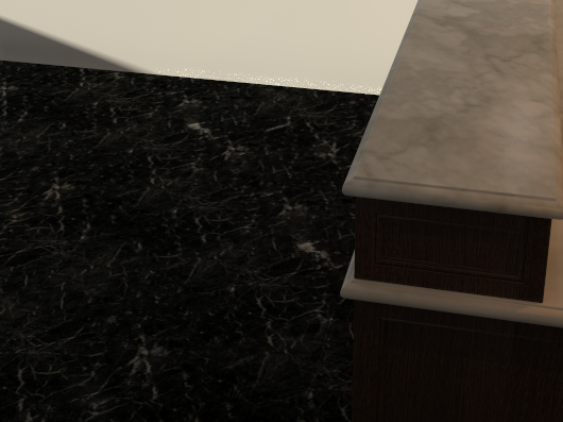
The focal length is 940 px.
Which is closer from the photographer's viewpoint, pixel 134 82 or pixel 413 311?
pixel 413 311

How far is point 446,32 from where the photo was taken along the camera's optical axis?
1.98 metres

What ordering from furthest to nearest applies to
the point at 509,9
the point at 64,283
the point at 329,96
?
the point at 329,96
the point at 64,283
the point at 509,9

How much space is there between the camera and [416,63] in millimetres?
1822

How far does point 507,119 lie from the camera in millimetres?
1591

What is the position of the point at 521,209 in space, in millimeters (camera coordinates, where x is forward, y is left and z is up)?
(1364, -347, 1)

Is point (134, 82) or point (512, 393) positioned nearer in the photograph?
point (512, 393)

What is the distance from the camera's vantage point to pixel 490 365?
1558 millimetres

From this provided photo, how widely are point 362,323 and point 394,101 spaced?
39cm

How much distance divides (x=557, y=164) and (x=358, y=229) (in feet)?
1.07

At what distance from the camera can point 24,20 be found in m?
4.71

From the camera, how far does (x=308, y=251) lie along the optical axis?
3269 mm

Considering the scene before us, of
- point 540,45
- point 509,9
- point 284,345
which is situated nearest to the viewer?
point 540,45

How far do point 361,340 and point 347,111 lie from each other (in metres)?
2.77

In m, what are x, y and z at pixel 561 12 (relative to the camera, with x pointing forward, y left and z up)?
(2.67, -0.82, 0.57)

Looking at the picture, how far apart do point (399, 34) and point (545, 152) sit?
113 inches

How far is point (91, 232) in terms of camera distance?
134 inches

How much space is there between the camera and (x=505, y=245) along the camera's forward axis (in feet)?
4.70

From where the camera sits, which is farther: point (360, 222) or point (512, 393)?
point (512, 393)

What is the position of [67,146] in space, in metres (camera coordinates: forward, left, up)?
(3.99, 0.90, 0.27)

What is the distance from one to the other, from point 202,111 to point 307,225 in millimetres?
1106

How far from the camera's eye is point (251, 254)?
3.26 m

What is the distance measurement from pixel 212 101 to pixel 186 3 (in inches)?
19.9
